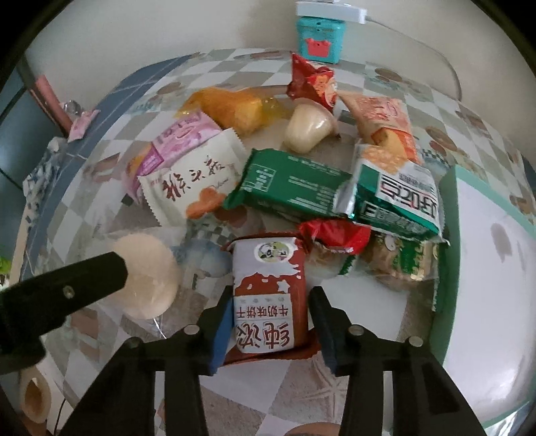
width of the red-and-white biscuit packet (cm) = 3.8
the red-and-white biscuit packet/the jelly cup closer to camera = red-and-white biscuit packet
